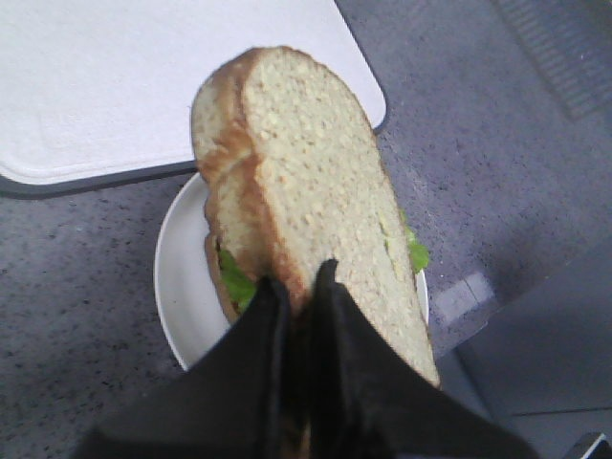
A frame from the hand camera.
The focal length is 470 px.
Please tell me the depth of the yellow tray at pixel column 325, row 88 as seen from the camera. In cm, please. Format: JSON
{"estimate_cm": null}

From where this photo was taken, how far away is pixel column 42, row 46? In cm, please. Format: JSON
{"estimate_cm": 29}

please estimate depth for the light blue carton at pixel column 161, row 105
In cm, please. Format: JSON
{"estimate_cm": null}

